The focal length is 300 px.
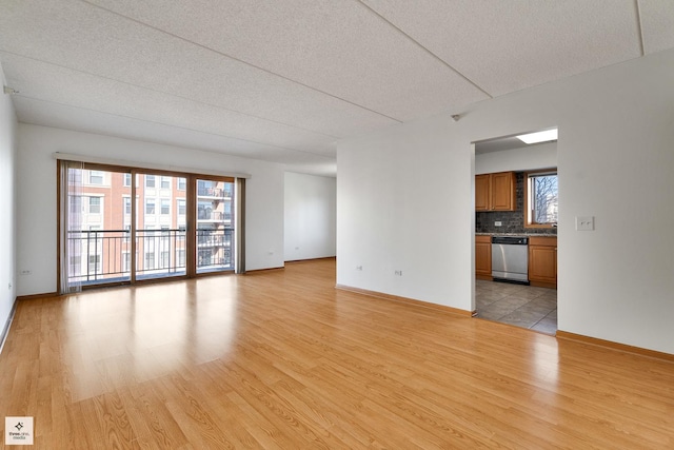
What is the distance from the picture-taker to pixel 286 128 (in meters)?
4.72

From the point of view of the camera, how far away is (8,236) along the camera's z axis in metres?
3.59

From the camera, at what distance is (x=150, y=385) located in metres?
2.14

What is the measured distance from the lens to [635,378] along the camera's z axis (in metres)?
2.23

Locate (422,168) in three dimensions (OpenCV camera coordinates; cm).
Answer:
(121, -80, 426)

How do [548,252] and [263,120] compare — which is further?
[548,252]

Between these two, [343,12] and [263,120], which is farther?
[263,120]

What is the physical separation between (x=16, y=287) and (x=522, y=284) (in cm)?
824

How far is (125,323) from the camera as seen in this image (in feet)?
11.4

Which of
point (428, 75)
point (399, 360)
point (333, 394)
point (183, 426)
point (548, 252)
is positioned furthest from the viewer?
point (548, 252)

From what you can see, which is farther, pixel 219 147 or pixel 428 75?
pixel 219 147

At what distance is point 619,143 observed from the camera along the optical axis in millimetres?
2773

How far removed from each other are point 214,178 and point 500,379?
20.5ft

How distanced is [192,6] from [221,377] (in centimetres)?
262

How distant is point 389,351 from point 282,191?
577cm

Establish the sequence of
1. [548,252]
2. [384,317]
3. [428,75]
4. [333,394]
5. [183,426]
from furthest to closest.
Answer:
[548,252], [384,317], [428,75], [333,394], [183,426]

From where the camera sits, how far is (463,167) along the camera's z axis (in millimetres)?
3846

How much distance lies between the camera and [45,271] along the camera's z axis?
4.71 m

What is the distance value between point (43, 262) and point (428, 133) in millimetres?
6106

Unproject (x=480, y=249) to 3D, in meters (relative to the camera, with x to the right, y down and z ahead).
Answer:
(2.97, 0.50, 6.26)

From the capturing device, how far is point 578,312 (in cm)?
298

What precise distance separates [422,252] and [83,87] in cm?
447

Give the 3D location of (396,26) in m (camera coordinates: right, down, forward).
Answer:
(0.44, -1.47, 2.26)
